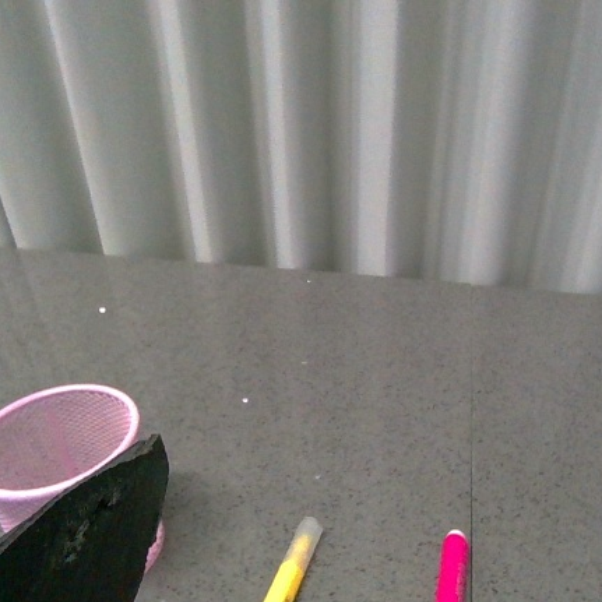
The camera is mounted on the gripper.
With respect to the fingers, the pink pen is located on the right.
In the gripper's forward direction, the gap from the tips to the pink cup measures 18.2 cm.
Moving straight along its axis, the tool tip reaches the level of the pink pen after 15.4 cm.
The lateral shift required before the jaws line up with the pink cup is 19.1 cm to the left.
